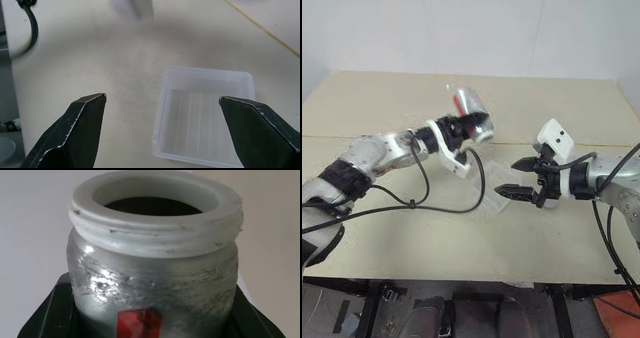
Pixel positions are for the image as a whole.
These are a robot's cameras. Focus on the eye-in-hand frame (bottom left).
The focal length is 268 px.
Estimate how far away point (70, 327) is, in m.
0.065
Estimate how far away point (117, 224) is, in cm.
5.3
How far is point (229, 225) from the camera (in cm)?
5.6
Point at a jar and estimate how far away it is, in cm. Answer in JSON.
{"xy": [151, 286], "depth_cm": 5.7}
